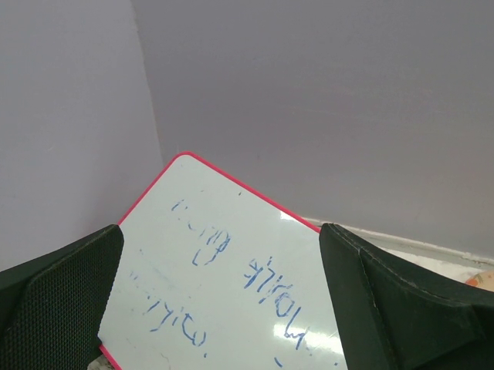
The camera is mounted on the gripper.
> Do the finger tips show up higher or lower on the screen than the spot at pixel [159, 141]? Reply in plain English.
The finger tips are lower in the frame.
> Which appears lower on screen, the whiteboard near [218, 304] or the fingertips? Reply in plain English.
The whiteboard near [218, 304] is lower in the picture.
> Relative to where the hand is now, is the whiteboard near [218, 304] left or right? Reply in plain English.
The lateral correction needed for the whiteboard is to the left.
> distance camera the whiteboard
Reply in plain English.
The camera sees the whiteboard at a depth of 421 millimeters.
